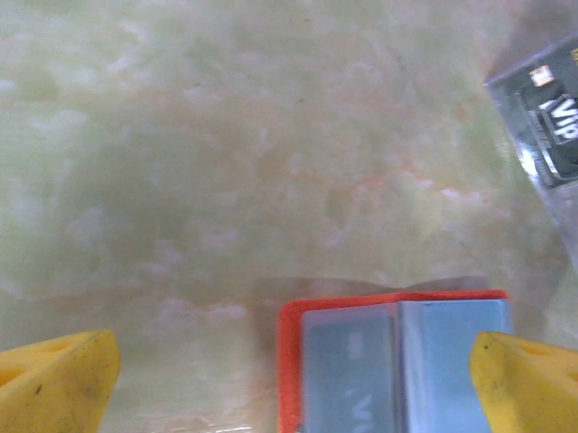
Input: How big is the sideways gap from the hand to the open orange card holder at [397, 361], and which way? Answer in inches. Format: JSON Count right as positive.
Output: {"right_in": 2.0}
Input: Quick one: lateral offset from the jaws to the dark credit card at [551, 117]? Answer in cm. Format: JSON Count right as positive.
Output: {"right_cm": 17.2}
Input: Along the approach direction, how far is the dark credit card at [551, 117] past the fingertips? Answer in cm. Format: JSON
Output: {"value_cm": 17.3}
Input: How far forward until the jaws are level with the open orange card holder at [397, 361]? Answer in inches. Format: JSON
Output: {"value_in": 1.8}
